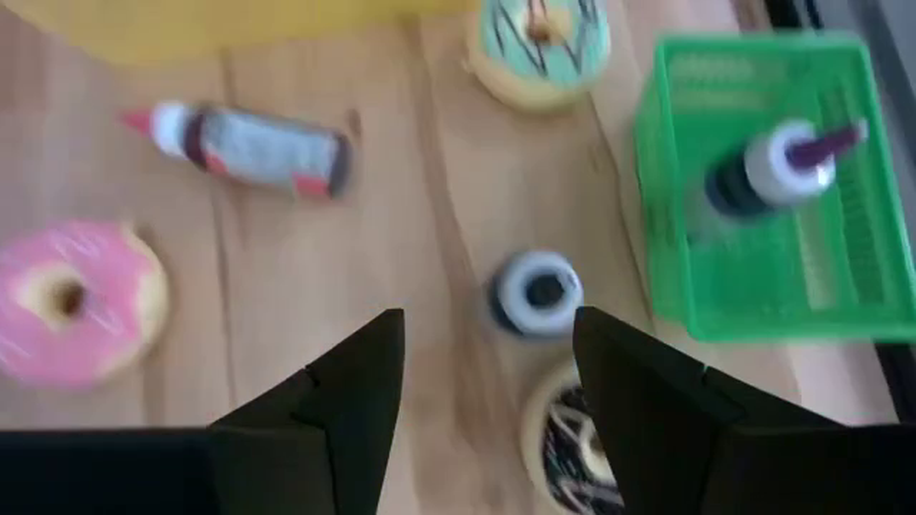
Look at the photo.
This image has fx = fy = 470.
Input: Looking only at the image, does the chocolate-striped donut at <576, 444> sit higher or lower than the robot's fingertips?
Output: Lower
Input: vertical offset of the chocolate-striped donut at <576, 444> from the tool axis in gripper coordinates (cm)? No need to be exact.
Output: Down: 11 cm
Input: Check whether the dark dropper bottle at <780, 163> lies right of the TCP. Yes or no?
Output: Yes
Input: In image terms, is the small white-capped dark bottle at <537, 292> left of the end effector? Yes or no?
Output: No
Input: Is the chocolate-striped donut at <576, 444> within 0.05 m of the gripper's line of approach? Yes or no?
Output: No
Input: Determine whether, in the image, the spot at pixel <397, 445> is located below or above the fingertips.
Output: Below
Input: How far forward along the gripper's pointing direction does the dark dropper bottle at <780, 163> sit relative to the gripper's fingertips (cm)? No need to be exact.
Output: 8 cm
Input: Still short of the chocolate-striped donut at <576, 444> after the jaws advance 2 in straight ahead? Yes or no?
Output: Yes
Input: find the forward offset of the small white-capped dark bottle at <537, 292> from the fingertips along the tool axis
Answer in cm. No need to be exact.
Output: 5 cm
